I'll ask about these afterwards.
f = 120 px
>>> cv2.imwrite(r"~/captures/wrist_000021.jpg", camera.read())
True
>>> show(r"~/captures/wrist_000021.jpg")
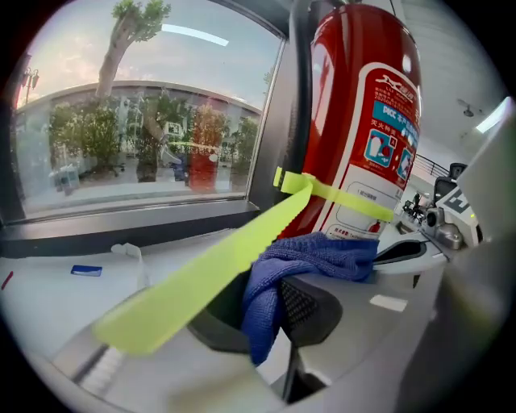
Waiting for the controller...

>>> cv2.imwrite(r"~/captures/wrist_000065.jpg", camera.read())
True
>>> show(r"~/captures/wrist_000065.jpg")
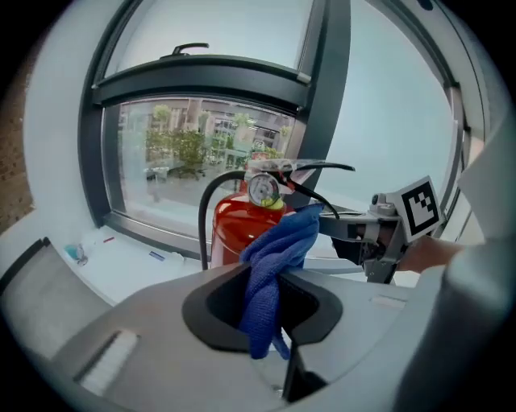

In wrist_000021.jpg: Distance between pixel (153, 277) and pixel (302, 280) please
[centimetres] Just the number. 23.6
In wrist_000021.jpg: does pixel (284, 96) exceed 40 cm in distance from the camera No.
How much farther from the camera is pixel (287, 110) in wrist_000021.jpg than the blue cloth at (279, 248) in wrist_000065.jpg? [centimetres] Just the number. 13.6
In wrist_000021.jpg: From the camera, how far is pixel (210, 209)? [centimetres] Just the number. 29.4
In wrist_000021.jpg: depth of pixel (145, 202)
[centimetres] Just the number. 23.8
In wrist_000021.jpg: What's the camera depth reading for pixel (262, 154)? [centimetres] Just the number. 32.7
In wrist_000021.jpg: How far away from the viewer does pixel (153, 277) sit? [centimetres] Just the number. 15.2
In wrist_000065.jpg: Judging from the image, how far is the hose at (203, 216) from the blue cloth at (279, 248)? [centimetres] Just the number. 14.6
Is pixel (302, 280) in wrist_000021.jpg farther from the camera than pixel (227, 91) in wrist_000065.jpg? No.
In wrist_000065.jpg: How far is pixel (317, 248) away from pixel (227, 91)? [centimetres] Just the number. 82.3
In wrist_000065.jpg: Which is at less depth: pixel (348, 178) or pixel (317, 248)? pixel (348, 178)
